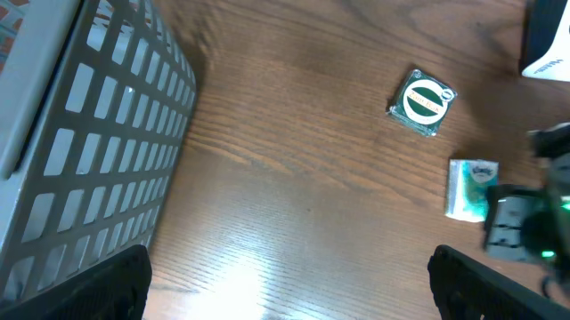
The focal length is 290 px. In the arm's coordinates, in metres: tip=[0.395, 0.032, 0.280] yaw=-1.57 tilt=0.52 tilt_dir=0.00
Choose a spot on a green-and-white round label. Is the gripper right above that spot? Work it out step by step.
Green-and-white round label: pixel (426, 97)
Where the gripper would land: (286, 200)
Offset right in the image: about 0.174 m
Offset up in the image: about 0.131 m
Image right, in the arm's axes = (cos(yaw), sin(yaw)) = (cos(-1.57), sin(-1.57)) = (0.001, -1.000)
Image up, in the arm's axes = (-sin(yaw), cos(yaw)) = (1.000, 0.001)
Move = offset right * image right + offset up * image up = 0.174 * (0.001, -1.000) + 0.131 * (1.000, 0.001) = (0.131, -0.174) m
Target = tip + move = (0.395, 0.032) + (0.131, -0.174) = (0.526, -0.142) m
Length of the move = sqrt(0.131^2 + (-0.174)^2) = 0.218 m
Lined up (within 0.02 m)? 0.218 >= 0.02, so no
